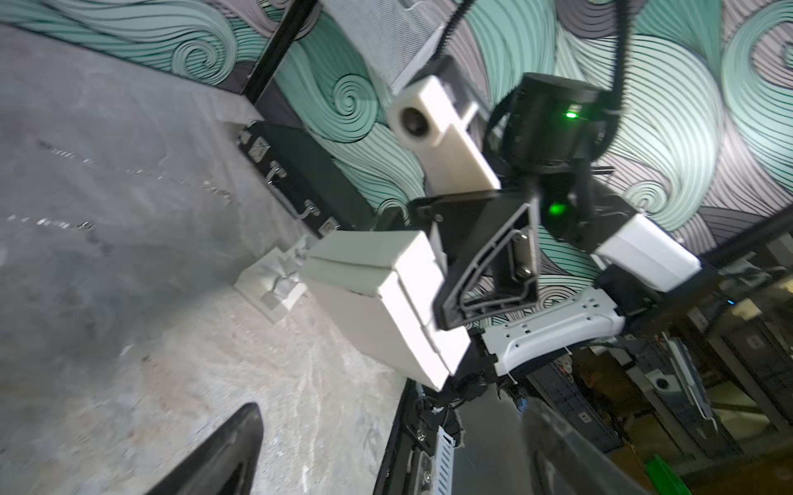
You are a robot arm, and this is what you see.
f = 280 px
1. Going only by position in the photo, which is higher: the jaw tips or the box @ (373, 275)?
The box @ (373, 275) is higher in the photo.
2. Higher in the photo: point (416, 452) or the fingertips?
The fingertips are higher in the photo.
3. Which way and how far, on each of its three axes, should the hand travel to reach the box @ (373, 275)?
The TCP reaches the box @ (373, 275) after a tool-frame translation of 0.9 centimeters left, 2.0 centimeters up and 5.0 centimeters forward.
